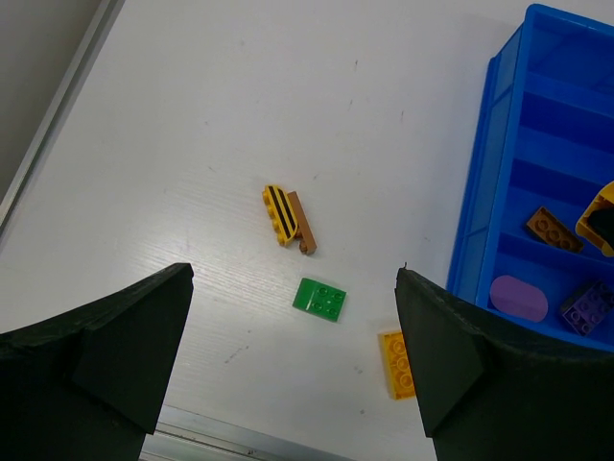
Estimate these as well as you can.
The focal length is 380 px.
Along where the gripper points, the separation between its tips and the orange-yellow brick at (397, 370) is 0.050m.
Relative to the jaws, the side-to-side position of the orange-yellow brick at (397, 370) is 0.095m to the right.
The picture puts the striped yellow lego at (280, 210) at a depth of 0.384m.
The straight-line distance between the gripper tips and the brown bar at (308, 245) is 0.230m.
The left-right offset of the striped yellow lego at (280, 210) with respect to the end effector is 0.022m to the left.
